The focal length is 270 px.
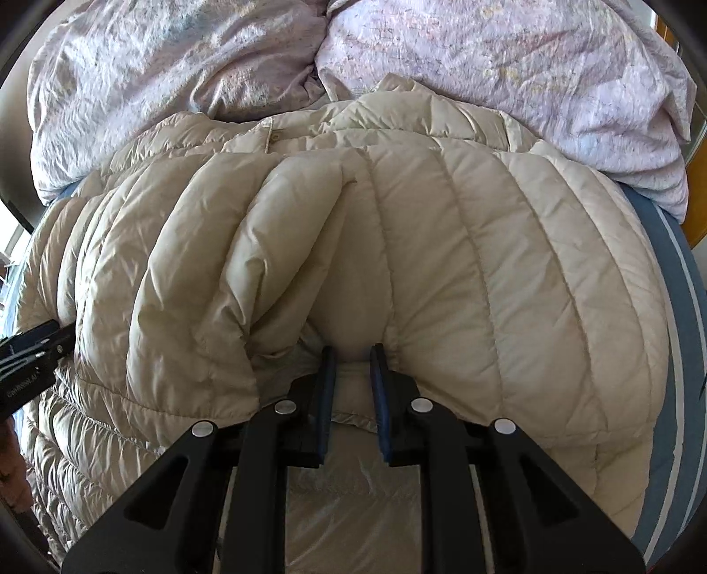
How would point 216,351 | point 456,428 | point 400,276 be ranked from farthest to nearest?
1. point 400,276
2. point 216,351
3. point 456,428

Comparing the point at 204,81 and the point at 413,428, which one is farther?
the point at 204,81

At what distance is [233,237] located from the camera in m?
0.097

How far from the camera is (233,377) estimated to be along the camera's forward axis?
8.5 cm

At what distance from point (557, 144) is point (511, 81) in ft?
0.273

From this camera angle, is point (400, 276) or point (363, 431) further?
point (400, 276)

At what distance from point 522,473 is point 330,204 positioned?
0.364 feet

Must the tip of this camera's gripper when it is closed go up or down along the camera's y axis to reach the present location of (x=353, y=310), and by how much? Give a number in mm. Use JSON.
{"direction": "up", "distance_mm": 27}

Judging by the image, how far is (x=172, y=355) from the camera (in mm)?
76

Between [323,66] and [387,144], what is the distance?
142mm

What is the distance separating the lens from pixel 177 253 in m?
0.086

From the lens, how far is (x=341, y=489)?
0.084 meters

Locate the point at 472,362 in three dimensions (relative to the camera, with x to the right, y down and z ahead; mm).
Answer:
(47, 29, 95)

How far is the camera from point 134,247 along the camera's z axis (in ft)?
0.312

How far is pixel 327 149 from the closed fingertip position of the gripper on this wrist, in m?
0.135

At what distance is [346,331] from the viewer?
4.27 inches

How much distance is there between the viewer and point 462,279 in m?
0.112

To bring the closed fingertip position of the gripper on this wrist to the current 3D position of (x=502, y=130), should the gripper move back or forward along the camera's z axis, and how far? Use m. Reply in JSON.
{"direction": "forward", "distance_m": 0.057}

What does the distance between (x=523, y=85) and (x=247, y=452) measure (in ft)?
1.022

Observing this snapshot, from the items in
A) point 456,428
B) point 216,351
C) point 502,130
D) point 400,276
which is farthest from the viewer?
point 502,130

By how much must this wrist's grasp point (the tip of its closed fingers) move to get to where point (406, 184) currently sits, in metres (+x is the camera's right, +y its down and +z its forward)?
(0.029, -0.092, 0.010)

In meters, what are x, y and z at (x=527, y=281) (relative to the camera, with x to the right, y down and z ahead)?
(0.080, -0.002, 0.105)

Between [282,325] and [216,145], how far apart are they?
176mm

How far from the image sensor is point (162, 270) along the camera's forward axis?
0.275 feet

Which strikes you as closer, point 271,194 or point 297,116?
point 271,194

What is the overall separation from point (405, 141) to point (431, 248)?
105 millimetres

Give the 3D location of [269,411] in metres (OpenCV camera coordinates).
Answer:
(-0.024, 0.036, 0.071)
